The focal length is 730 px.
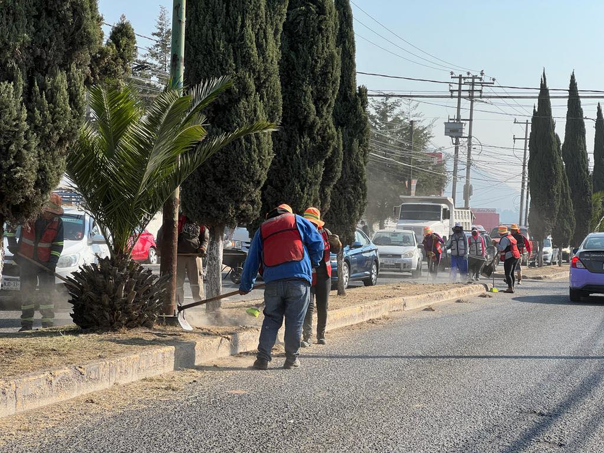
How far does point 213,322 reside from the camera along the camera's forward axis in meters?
10.2

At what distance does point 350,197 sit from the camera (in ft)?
50.3

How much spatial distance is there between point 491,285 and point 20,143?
18.1 metres

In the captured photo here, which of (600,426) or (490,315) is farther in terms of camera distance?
(490,315)

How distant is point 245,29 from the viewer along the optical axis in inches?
402

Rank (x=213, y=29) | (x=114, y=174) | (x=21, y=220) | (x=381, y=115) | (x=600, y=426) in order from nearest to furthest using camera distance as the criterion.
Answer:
(x=600, y=426), (x=21, y=220), (x=114, y=174), (x=213, y=29), (x=381, y=115)

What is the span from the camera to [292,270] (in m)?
7.84

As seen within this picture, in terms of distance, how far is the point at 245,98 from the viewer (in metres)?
10.3

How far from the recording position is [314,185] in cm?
1269

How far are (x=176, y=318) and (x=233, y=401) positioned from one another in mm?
2970

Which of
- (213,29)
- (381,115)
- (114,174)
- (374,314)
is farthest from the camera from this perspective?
(381,115)

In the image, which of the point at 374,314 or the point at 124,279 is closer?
the point at 124,279

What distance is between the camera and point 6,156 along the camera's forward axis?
6496 millimetres

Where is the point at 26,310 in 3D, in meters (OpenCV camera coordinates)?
(-3.47, 1.06, 9.26)

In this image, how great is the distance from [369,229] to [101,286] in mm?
44938

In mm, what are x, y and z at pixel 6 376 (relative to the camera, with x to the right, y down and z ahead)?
(-2331, 1181, 5789)

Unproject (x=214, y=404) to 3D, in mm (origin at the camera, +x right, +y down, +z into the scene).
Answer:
(-725, 1481, 6105)

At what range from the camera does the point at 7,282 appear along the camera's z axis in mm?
11836

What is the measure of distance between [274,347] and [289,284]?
1.74m

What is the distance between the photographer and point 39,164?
685 cm

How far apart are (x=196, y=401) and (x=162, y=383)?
780mm

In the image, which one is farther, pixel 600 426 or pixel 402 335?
pixel 402 335

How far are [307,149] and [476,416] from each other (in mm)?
7404
